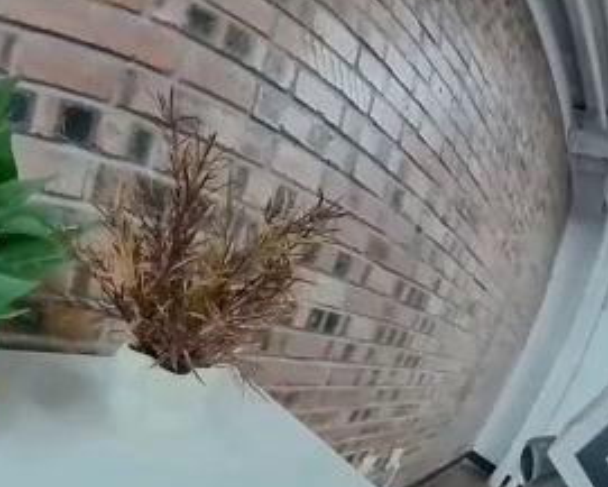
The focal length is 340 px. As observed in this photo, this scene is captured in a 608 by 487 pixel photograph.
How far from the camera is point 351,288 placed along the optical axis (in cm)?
75.6

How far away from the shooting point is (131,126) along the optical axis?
38.3 centimetres

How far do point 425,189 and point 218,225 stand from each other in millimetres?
583

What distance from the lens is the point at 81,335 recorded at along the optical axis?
0.36 m

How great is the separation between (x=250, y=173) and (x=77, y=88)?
10.22 inches

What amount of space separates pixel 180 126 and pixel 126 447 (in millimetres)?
387

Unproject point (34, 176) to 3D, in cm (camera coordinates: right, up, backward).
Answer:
(-27.7, 9.6, -30.5)

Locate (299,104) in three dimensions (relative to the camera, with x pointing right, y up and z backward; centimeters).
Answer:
(0.2, 21.7, -56.9)

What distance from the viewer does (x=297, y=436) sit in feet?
1.30

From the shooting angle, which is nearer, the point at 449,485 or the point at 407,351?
the point at 407,351

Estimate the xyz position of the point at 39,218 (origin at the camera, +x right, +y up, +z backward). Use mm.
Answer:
(-192, 33, -211)

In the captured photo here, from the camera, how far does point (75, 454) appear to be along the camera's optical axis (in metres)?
0.19

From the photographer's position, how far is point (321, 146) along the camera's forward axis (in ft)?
2.03

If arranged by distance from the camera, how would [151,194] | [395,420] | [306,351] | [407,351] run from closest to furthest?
1. [151,194]
2. [306,351]
3. [407,351]
4. [395,420]

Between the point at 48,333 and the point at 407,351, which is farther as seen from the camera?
the point at 407,351

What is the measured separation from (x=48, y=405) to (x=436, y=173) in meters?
0.95

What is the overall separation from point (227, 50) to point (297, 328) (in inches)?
18.70

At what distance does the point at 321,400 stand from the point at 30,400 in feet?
2.25

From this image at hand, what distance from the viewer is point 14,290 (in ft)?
0.41

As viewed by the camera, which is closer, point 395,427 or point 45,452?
point 45,452

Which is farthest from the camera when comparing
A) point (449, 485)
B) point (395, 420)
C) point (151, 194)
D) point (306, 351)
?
point (449, 485)

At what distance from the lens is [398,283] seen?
0.90 metres

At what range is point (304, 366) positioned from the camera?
703 millimetres
